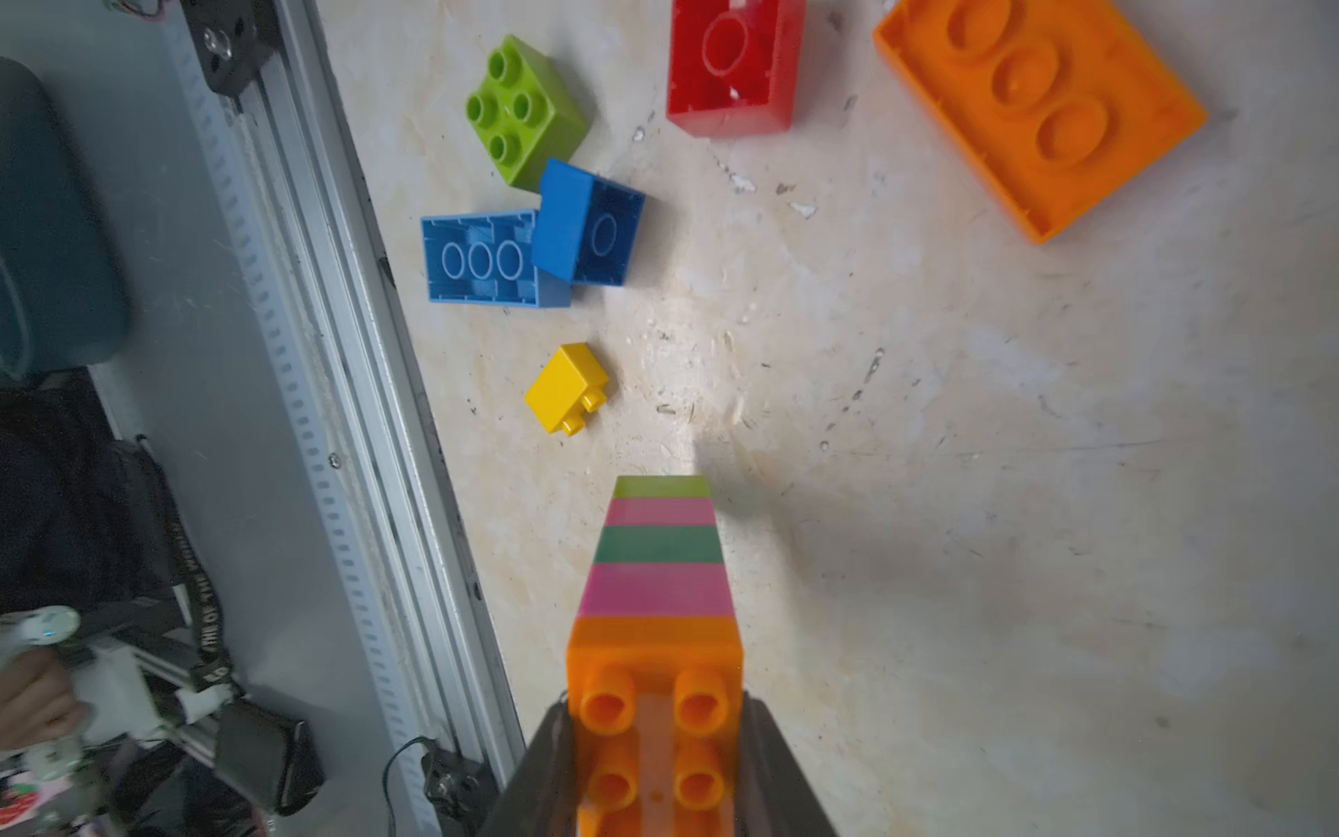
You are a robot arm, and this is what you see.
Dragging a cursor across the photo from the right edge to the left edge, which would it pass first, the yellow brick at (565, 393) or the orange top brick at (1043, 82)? the orange top brick
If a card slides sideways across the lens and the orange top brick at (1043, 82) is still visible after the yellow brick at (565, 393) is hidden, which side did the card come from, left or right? left
